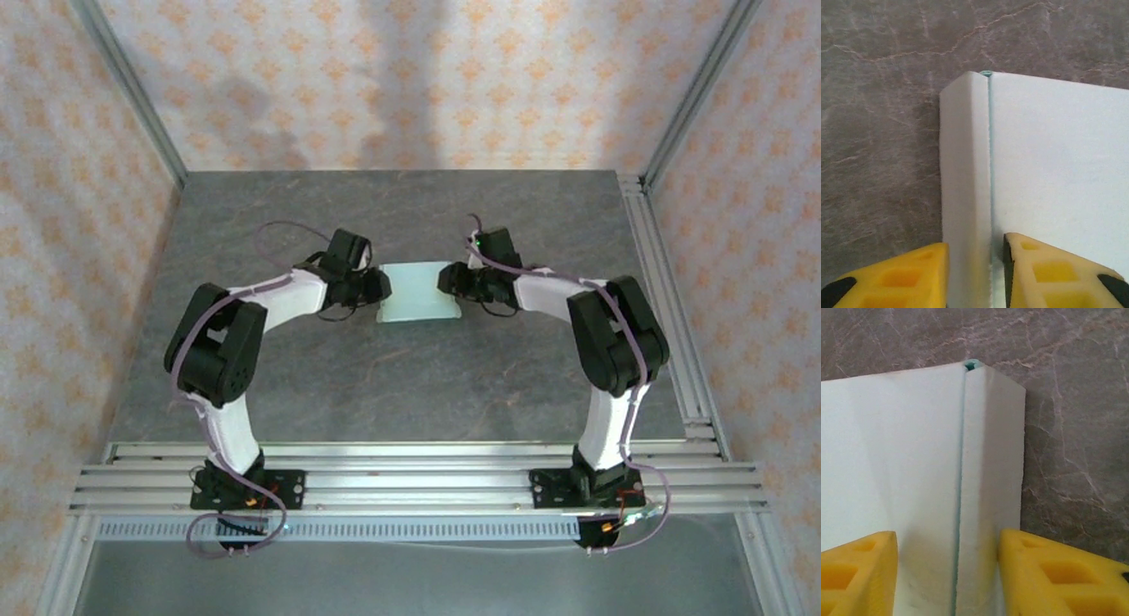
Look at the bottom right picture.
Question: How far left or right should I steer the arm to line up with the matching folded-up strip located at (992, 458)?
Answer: 0.015 m to the right

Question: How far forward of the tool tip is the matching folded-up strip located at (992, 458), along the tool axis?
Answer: 0.014 m

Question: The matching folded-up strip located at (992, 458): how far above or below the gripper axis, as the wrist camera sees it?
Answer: 0.023 m up

